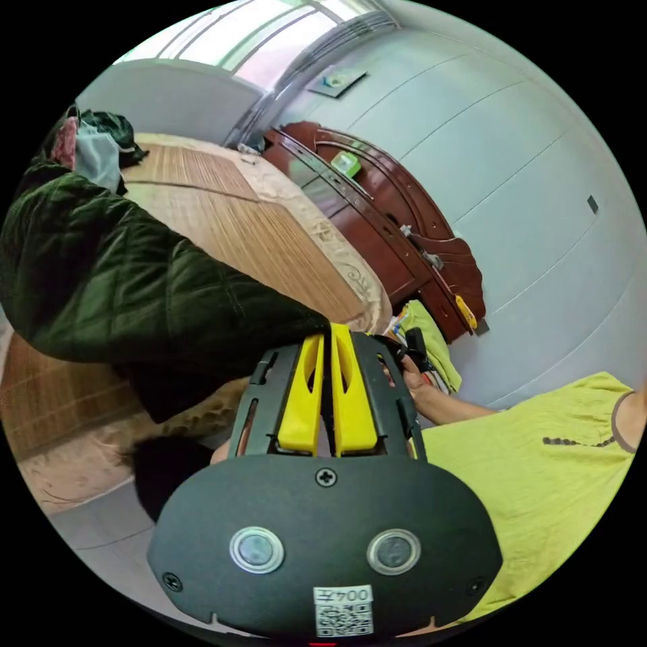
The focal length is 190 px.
the spot at pixel (462,217) range from camera: 0.787 metres
further back: the spot at pixel (288,421) or the spot at pixel (372,276): The spot at pixel (372,276)
closer to viewer the spot at pixel (475,352) vs the spot at pixel (481,227): The spot at pixel (481,227)
